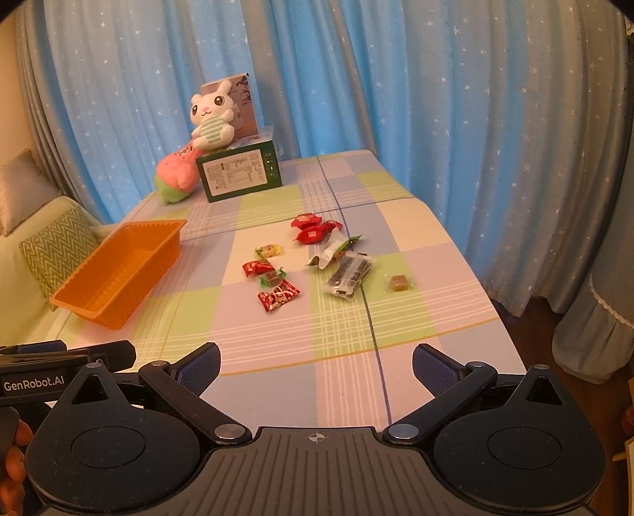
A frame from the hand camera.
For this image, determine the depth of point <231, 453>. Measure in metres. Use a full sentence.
Relative to the camera, point <231, 453> sits at a depth of 0.049 metres.
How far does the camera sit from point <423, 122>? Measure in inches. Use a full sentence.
The camera sees point <423, 122> at a depth of 33.4 inches.
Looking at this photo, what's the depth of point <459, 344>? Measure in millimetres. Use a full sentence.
Seen from the camera, point <459, 344> lies at a depth of 313 millimetres.
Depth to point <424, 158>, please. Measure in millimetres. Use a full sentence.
Seen from the camera, point <424, 158> lies at a depth of 932 millimetres.
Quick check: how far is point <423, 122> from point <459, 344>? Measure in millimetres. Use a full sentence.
The segment joining point <423, 122> and point <459, 344> has a length of 818 millimetres.
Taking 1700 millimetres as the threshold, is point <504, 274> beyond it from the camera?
no
